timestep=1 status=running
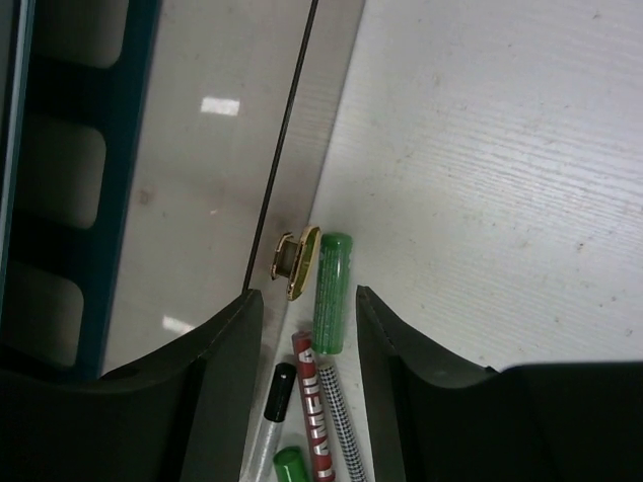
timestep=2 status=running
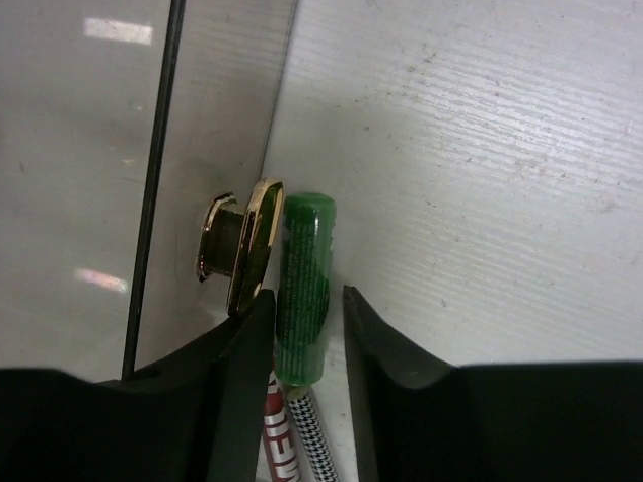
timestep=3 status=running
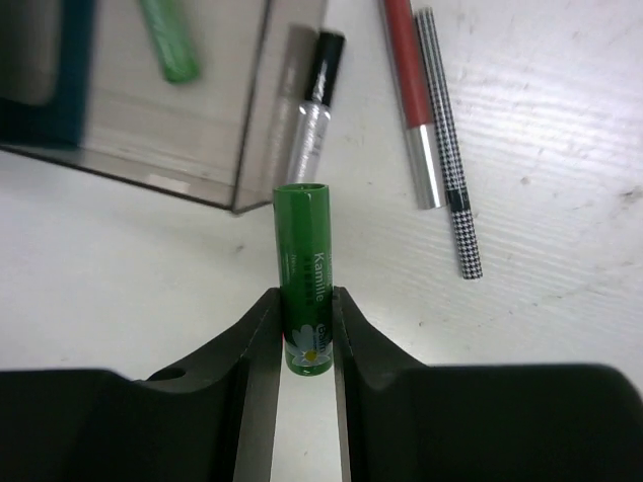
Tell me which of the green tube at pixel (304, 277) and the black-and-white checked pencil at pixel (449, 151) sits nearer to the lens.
The green tube
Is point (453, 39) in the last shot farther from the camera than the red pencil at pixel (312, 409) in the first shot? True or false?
False
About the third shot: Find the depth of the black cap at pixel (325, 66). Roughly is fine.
8 inches
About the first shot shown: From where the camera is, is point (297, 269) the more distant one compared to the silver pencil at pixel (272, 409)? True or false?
False
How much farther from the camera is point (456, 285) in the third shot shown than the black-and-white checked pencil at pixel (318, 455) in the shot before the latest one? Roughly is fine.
2 inches
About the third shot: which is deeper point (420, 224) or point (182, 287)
Point (182, 287)
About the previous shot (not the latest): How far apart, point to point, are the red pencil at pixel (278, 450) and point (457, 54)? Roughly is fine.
6 inches
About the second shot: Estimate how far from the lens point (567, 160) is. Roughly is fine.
5 inches
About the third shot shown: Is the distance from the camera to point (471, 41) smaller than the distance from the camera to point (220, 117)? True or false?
True
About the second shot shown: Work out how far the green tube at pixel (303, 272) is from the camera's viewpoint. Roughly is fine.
5 inches
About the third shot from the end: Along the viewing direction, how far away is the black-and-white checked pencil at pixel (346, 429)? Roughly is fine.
10 inches
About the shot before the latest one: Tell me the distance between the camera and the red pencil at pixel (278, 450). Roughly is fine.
6 inches
